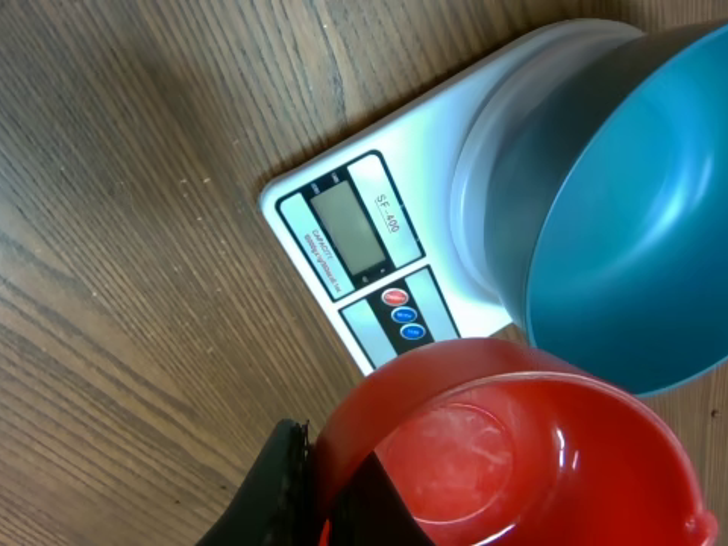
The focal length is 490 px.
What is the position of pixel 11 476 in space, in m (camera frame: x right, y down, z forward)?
(-0.201, 0.117, 0.264)

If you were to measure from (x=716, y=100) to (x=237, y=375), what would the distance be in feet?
0.922

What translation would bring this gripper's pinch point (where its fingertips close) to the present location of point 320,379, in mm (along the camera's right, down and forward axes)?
(-20, 33, 214)

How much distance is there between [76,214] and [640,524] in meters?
0.232

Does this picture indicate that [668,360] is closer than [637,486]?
No

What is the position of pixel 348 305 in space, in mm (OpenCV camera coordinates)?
(-9, 18, 270)

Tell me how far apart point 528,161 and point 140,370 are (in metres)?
0.220

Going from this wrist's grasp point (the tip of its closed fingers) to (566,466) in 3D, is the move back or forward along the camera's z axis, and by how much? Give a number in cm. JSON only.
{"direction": "forward", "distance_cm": 2.3}

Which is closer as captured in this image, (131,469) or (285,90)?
(285,90)

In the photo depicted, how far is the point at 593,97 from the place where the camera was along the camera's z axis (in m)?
0.178

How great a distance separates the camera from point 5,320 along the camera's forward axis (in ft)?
0.736

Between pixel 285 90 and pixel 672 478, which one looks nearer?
pixel 672 478

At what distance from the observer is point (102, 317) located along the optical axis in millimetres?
241

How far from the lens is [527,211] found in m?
0.187

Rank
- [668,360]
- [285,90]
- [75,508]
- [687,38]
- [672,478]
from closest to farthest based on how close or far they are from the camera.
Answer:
[672,478]
[687,38]
[285,90]
[668,360]
[75,508]

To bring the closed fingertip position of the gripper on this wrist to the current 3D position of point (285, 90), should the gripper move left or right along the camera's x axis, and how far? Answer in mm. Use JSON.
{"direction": "left", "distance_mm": 28}

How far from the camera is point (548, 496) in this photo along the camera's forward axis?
0.395 ft

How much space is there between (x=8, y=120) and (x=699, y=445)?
24.87 inches

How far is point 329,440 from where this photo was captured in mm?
82

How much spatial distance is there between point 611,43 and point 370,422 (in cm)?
22.1

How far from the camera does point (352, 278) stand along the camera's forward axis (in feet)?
0.858

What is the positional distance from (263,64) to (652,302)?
0.780 ft

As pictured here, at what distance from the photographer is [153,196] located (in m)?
0.223

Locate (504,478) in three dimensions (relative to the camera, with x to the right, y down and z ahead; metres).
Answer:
(0.033, 0.049, 0.120)

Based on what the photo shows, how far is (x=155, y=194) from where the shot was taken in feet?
0.731

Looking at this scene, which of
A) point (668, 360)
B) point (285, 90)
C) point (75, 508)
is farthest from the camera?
point (75, 508)

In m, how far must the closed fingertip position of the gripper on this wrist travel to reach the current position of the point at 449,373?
0.030
